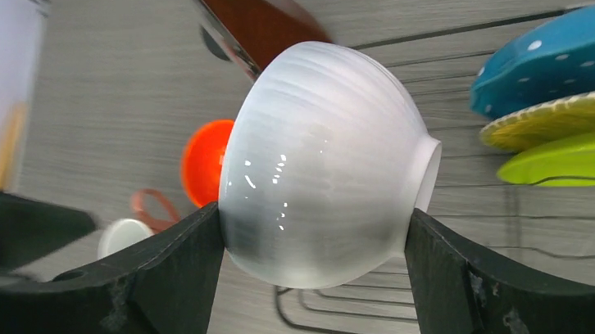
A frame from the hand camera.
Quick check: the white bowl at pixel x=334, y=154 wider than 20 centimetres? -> nope
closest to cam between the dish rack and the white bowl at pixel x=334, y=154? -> Going with the white bowl.
